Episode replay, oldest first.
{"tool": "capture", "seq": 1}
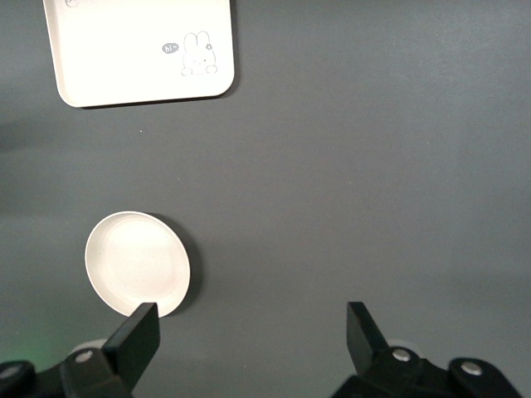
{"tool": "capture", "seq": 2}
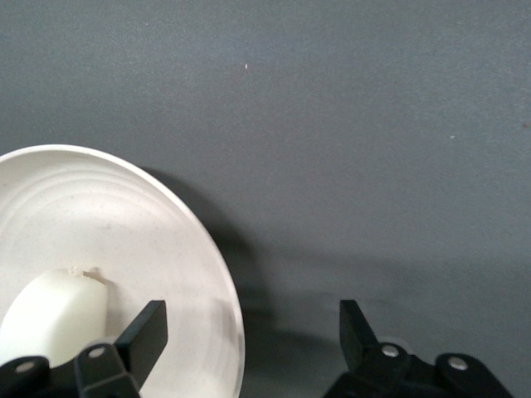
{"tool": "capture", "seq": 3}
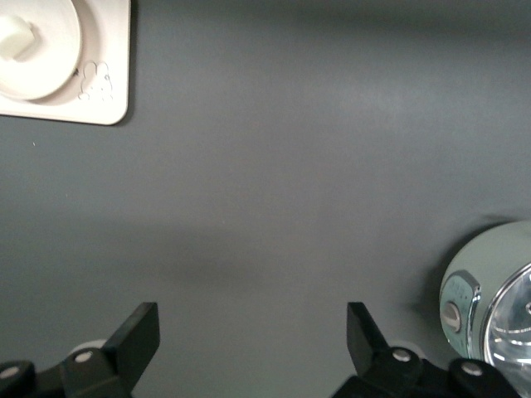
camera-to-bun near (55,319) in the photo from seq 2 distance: 16.6 cm
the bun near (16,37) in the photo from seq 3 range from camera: 51.7 cm
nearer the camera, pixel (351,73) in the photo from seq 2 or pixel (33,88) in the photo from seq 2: pixel (351,73) in the photo from seq 2
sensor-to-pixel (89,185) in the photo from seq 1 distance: 57.0 cm
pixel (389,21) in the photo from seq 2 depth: 15.7 cm
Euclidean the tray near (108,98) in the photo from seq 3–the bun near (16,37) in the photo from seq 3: 17.5 cm
